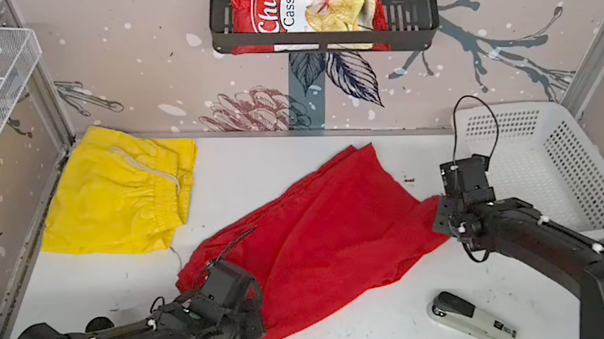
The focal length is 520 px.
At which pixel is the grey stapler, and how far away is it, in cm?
(446, 308), 90.2 cm
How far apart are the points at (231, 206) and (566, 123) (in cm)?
76.0
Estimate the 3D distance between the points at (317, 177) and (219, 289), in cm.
46.2
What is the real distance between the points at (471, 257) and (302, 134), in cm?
56.6
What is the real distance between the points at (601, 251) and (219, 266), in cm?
47.1
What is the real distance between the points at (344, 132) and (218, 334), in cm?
72.2
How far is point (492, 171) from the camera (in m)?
1.180
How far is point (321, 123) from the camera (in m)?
1.280
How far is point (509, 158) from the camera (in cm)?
120.0
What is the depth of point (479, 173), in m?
0.780
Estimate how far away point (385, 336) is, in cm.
91.5
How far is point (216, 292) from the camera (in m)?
0.727
